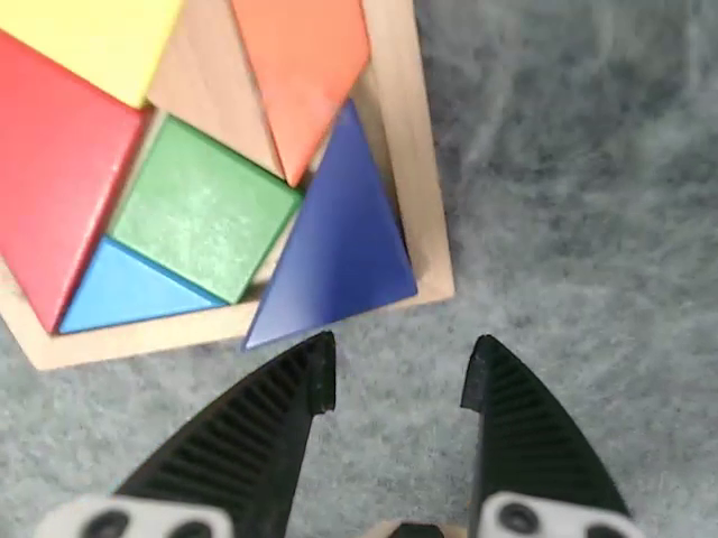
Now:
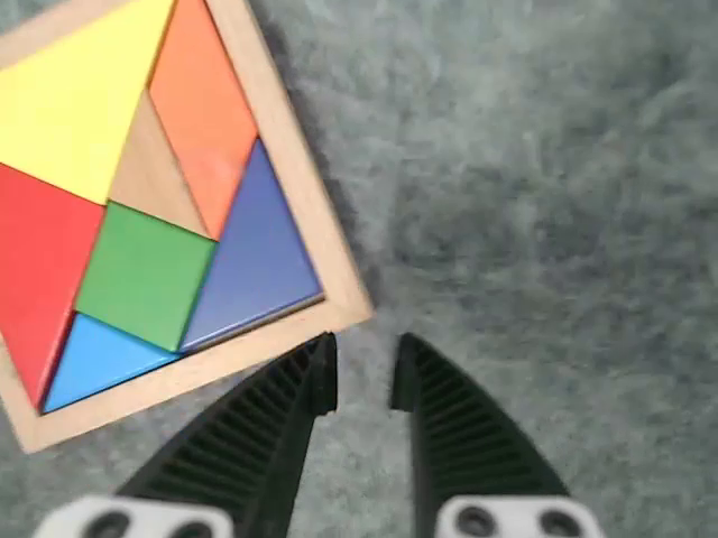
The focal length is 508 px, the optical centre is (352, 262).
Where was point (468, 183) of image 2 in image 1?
[595, 81]
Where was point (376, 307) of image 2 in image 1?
[452, 222]
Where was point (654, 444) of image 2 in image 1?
[705, 366]
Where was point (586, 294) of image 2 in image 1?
[690, 223]
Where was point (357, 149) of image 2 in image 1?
[462, 18]
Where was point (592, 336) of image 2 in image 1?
[682, 266]
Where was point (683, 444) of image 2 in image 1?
out of view
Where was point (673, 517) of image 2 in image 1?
[700, 424]
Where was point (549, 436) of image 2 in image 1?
[607, 355]
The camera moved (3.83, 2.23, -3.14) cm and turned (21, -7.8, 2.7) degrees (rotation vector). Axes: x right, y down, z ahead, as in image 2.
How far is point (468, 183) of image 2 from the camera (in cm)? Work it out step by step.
Match in image 1: (595, 81)
Lens distortion: small
With the camera's turn undone = (595, 81) rotated by (-21, 7.8, -2.7) degrees = (662, 256)
Parallax in x = 662 - 468 = 194 px
Pixels from centre = 662 - 352 = 310 px
Depth = (focal length · move right - pixels from centre · move ahead) / parallax = (508 · 3.83 - 310 · (-3.14)) / 194 = (1945.64 - (-973.4)) / 194 = 2919.04 / 194 = 15.0 cm
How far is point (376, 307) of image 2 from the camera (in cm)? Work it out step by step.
Match in image 1: (452, 222)
Lens distortion: small
With the camera's turn undone = (452, 222) rotated by (-21, 7.8, -2.7) degrees = (535, 408)
Parallax in x = 535 - 376 = 159 px
Pixels from centre = 535 - 352 = 183 px
Depth = (focal length · move right - pixels from centre · move ahead) / parallax = (508 · 3.83 - 183 · (-3.14)) / 159 = (1945.64 - (-574.62)) / 159 = 2520.26 / 159 = 15.9 cm
